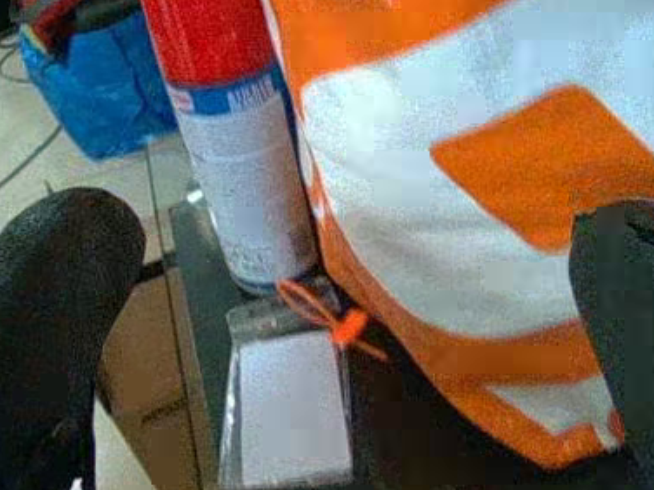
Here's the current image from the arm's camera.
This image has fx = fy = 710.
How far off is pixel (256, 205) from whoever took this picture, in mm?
Depth: 349 millimetres.
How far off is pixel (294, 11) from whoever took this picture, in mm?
Depth: 224 millimetres.
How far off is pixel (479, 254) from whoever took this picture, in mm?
Depth: 235 millimetres.
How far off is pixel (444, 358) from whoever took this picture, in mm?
Depth: 279 millimetres.
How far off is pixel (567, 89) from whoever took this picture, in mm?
Depth: 198 millimetres.
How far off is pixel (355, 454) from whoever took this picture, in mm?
Depth: 325 millimetres.
